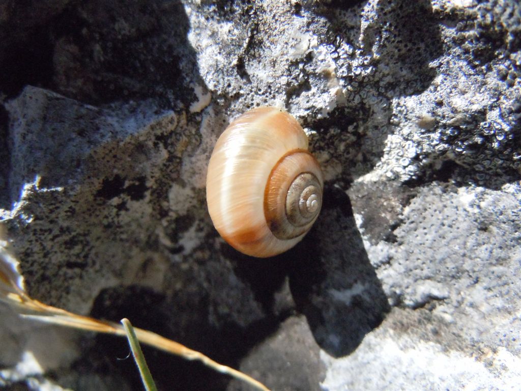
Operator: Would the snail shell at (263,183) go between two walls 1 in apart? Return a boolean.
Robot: True
